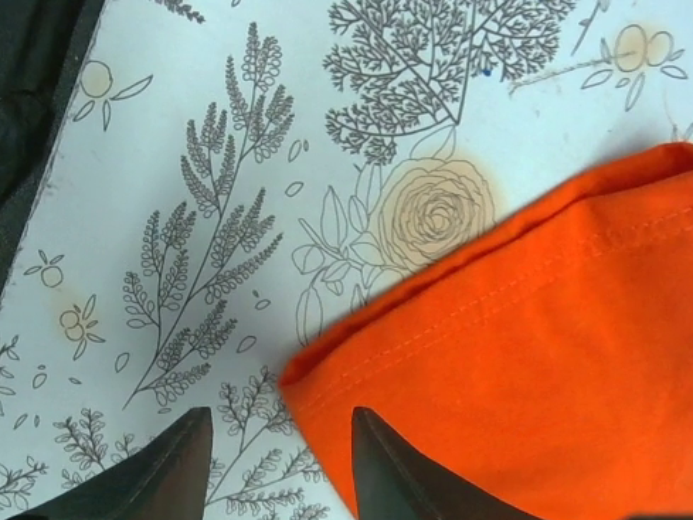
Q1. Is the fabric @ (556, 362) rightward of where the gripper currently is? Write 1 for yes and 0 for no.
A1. 1

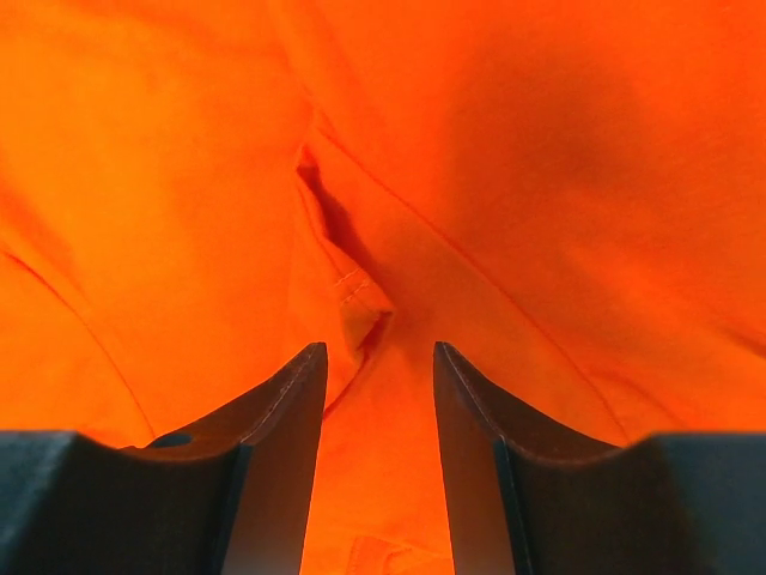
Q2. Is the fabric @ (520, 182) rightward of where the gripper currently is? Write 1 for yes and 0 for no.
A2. 1

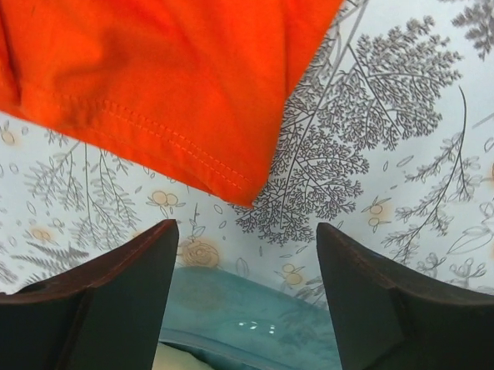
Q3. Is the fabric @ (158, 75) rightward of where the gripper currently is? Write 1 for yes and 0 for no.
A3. 0

